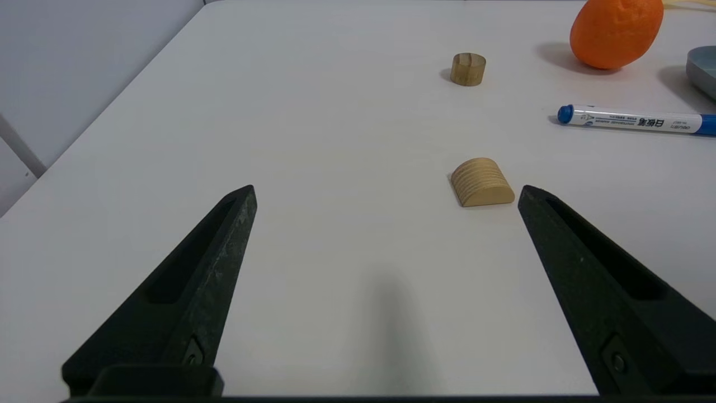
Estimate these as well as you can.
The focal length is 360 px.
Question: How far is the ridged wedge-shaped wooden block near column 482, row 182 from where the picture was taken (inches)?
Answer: 9.3 in

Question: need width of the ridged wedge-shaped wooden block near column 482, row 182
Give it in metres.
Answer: 0.037 m

